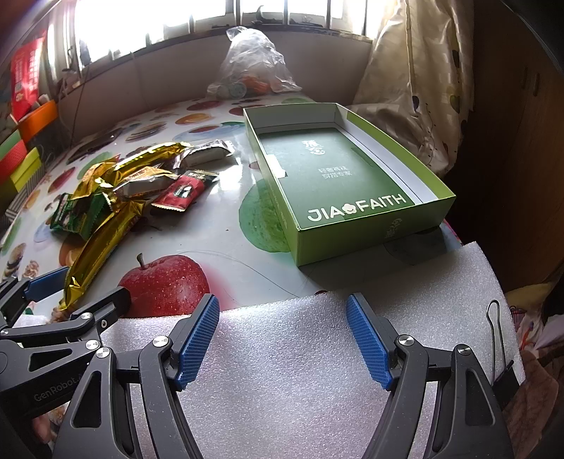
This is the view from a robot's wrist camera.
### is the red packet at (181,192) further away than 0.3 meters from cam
no

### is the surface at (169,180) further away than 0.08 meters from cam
yes

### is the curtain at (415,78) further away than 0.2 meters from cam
yes

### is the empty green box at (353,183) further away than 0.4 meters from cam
no

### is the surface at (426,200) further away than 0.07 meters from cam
yes

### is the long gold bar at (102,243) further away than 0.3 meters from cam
no

